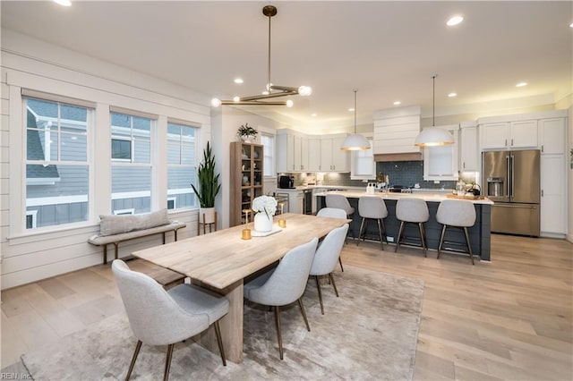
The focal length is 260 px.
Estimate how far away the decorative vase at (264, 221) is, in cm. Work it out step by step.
Opposite edges: (263, 212), (263, 232)
Actual size: about 20.1 cm
Apparent size = 232 - 212 = 20 px
Depth = focal length * actual size / apparent size = 260 * 20.1 / 20 = 261.3 cm
